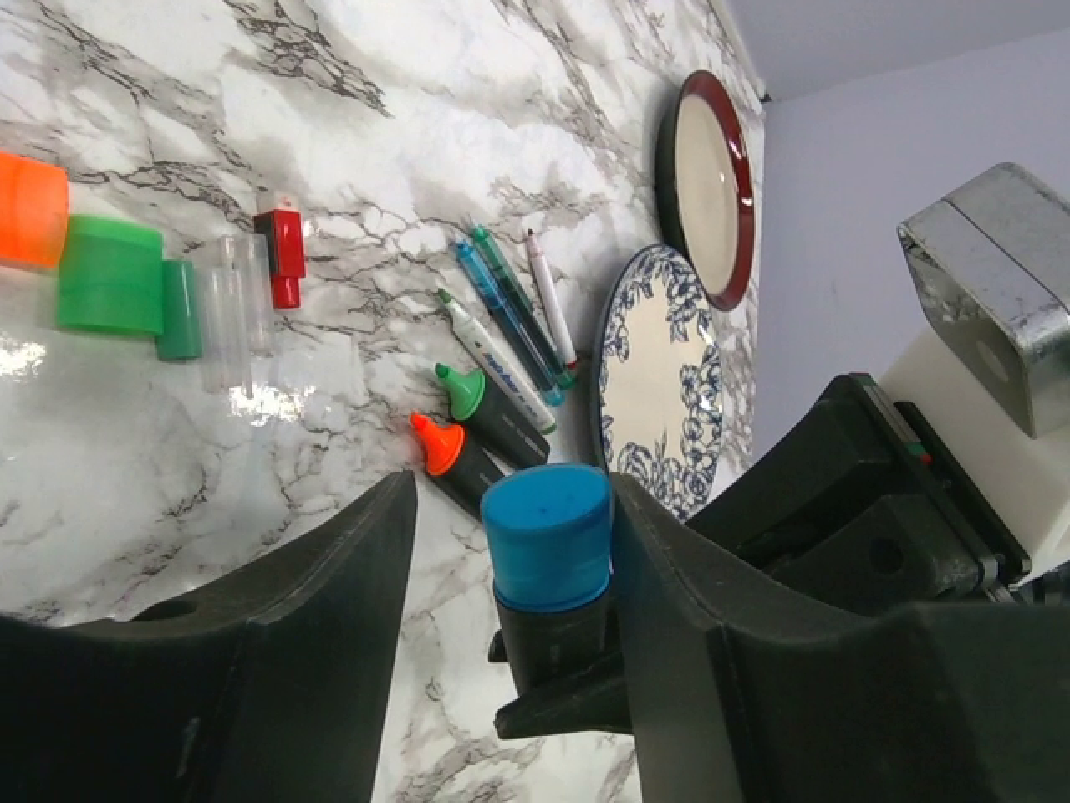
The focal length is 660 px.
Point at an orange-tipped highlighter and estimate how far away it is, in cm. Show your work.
Pixel: (458, 467)
Opposite edges: (431, 477), (472, 442)
Size in pixels = √((472 − 431)² + (477 − 442)²) = 54 px
Real size ≈ 2.4 cm
Depth = focal length × real size ÷ size in pixels = 660 × 2.4 ÷ 54 = 29.3 cm
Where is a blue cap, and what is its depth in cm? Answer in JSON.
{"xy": [547, 514], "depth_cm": 13.1}
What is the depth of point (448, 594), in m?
0.314
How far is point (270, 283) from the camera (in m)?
0.226
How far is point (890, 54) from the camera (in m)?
0.724
